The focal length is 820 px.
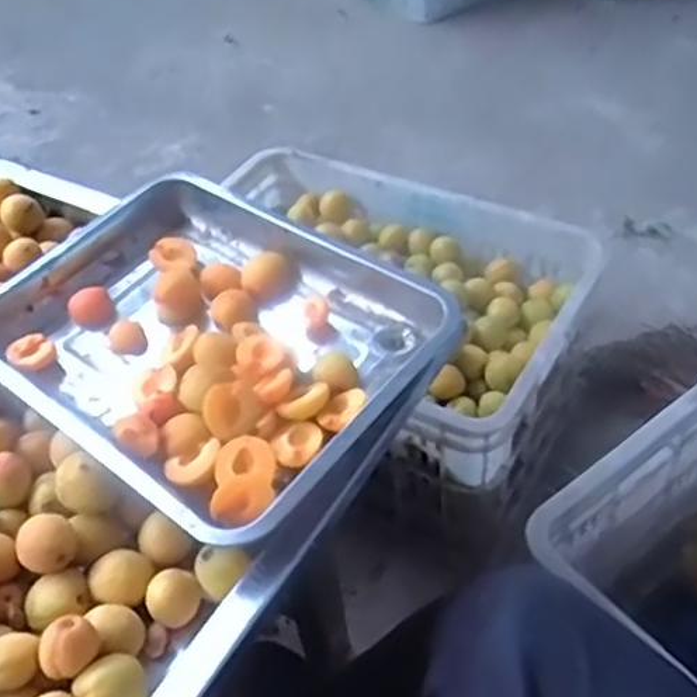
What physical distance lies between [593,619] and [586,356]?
2.242 ft

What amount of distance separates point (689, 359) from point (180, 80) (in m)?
1.252

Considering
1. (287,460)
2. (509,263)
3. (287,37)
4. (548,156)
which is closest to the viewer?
(287,460)

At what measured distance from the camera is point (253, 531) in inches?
20.50

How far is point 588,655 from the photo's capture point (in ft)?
1.632

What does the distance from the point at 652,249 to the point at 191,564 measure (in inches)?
42.36

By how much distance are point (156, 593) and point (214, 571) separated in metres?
0.040

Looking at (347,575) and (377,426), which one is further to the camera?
(347,575)

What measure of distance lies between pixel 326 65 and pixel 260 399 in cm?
150.5

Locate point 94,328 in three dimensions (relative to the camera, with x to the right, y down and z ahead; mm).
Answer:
(-222, -18, 708)

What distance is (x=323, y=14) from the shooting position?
6.695 feet

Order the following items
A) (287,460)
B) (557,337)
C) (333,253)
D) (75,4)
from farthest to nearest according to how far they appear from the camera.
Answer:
(75,4), (557,337), (333,253), (287,460)

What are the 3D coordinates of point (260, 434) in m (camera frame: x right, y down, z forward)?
(-0.062, 0.061, 0.578)

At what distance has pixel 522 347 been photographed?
3.099ft

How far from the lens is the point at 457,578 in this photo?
1.003 meters

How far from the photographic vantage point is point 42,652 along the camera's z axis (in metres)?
0.488

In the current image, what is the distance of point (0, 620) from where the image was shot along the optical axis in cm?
53.6

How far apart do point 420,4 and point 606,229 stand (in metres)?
0.755

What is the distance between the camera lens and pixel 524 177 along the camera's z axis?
1573 millimetres

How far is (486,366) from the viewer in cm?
96.6

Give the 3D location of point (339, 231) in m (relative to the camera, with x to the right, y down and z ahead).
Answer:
(-0.013, -0.160, 1.109)

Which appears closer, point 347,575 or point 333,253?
point 333,253

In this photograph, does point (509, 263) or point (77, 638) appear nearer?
point (77, 638)
